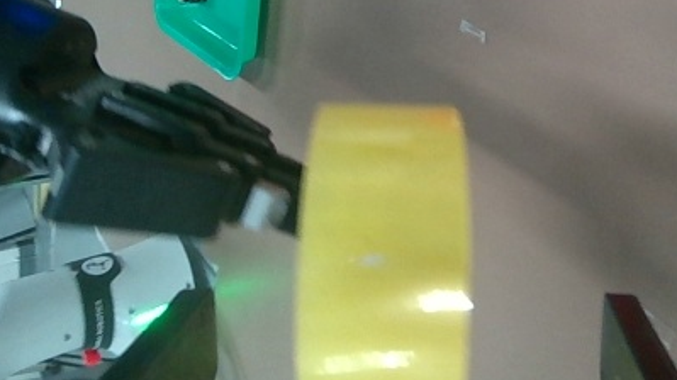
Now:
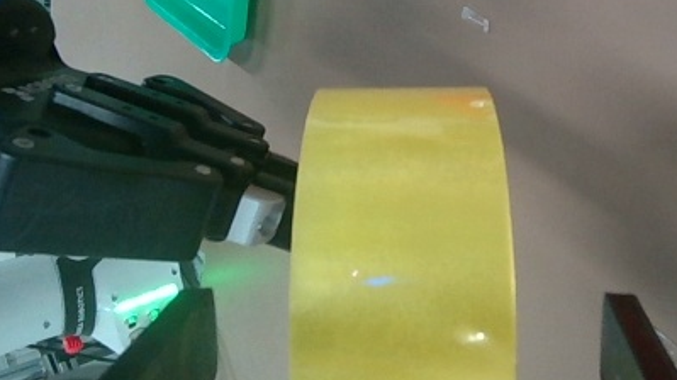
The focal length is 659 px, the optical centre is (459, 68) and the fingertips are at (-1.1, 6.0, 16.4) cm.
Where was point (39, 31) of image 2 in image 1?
[86, 45]
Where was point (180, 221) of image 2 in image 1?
[204, 208]
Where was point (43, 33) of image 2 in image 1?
[88, 46]
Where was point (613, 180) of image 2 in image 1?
[600, 174]
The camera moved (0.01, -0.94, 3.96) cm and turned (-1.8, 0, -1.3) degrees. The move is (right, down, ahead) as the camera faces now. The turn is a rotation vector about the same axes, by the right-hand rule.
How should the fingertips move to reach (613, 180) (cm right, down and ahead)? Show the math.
Same point in image 1: (600, 174)
Lens distortion: small
With the camera's turn undone = (600, 174) rotated by (1.8, 0, 1.3) degrees = (597, 156)
Disparity in y = 156 − 180 = -24 px
Pixels from centre = 156 − 68 = 88 px
Depth = (focal length × move down − pixels from centre × move ahead) ÷ disparity = (659 × (-0.94) − 88 × 3.96) ÷ (-24) = (-619.46 − 348.48) ÷ (-24) = -967.94 ÷ (-24) = 40.3 cm
Right of the camera = (x − centre x) × depth ÷ focal length = (613 − 459) × 40.3 ÷ 659 = 9.4 cm
Down from the camera = (y − centre y) × depth ÷ focal length = (180 − 68) × 40.3 ÷ 659 = 6.8 cm
From the fingertips = (right, down, depth) − fingertips = (9.4, 6.8, 40.3) − (-1.1, 6.0, 16.4) = (10.5, 0.8, 23.9) cm
Between the fingers? no
